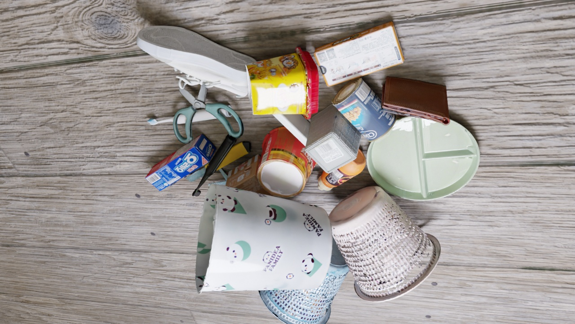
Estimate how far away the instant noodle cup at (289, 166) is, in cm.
92.8
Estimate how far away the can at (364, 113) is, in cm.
81.4
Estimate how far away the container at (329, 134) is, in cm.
85.0
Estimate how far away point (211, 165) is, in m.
1.00
